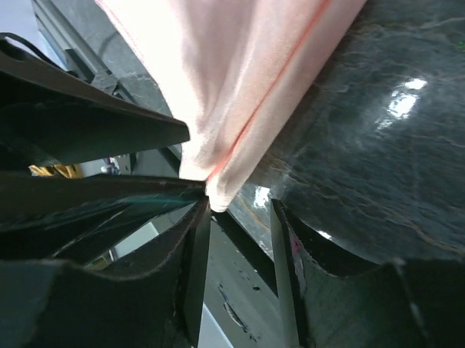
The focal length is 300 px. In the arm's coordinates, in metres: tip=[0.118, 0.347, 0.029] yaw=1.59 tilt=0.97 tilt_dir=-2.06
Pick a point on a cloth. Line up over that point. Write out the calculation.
Cloth: at (233, 51)
Going straight down, the gripper lands at: (267, 194)
Gap right in the picture: about -0.018 m
Gap up in the picture: about 0.070 m
Picture right, in the arm's axes = (cos(yaw), sin(yaw)) = (cos(1.59), sin(1.59)) = (-0.019, 1.000)
Picture up, in the arm's axes = (-sin(yaw), cos(yaw)) = (-1.000, -0.019)
Move = gap right * picture right + gap up * picture up = -0.018 * (-0.019, 1.000) + 0.070 * (-1.000, -0.019) = (-0.070, -0.019) m
Target = tip + move = (0.118, 0.347) + (-0.070, -0.019) = (0.048, 0.328) m
Distance to move = sqrt((-0.070)^2 + (-0.019)^2) = 0.073 m
Already lined up (within 0.02 m)? 0.073 >= 0.02, so no
